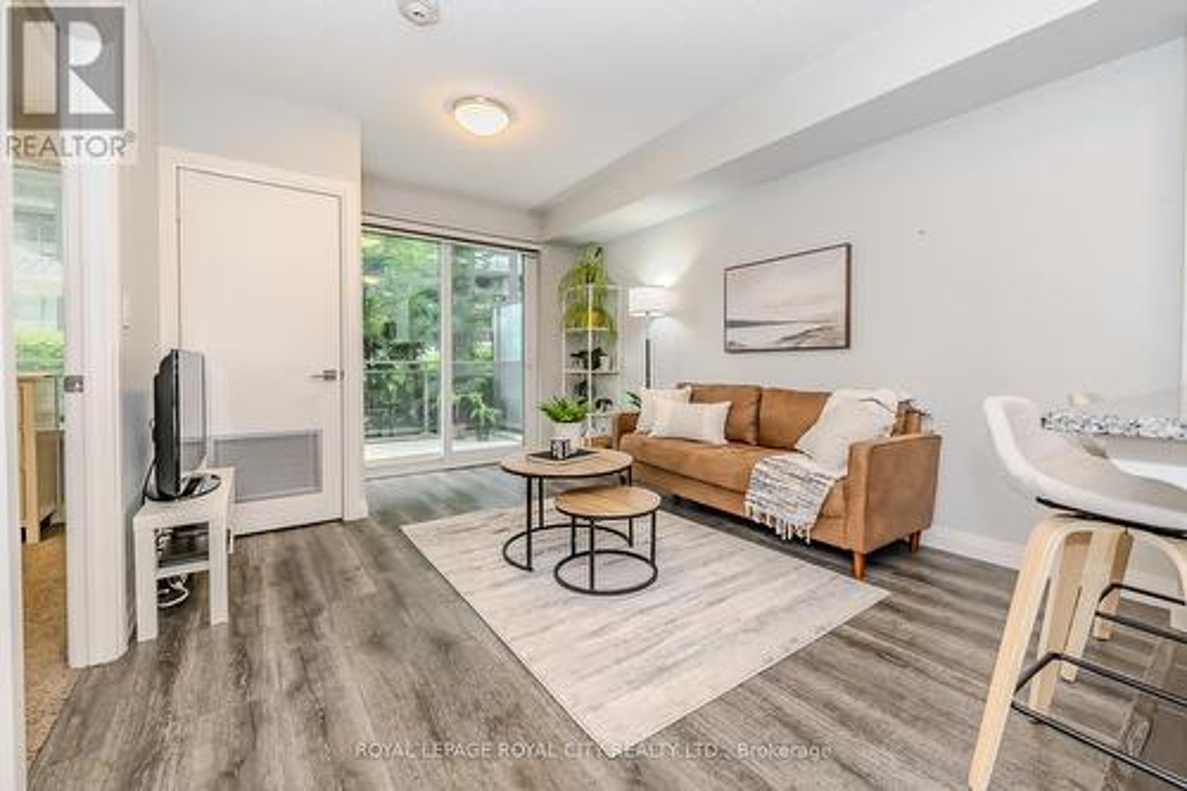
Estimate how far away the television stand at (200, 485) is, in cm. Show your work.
Endpoints: (181, 489), (221, 480)
Actual size ≈ 17.5 cm
Size in pixels = √((221 - 181)² + (489 - 480)²) = 41 px
Focal length ≈ 520 px
Distance from the camera = focal length × actual size / size in pixels = 520 × 17.5 / 41 = 222.0 cm
